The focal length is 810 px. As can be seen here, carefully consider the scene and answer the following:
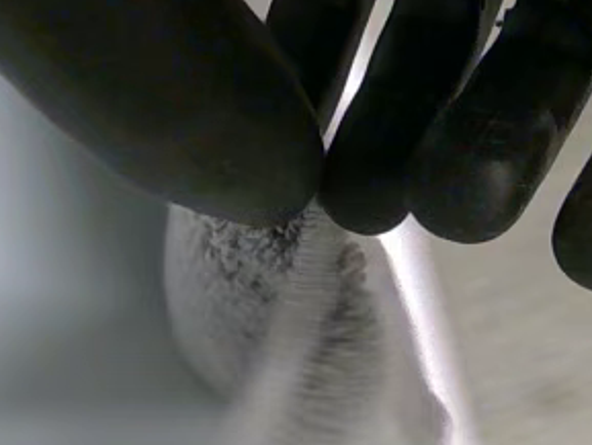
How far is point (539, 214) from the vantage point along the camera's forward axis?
589 mm

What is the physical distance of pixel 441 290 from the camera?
628 mm

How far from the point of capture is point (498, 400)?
0.585 metres

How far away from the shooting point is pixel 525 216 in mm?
597
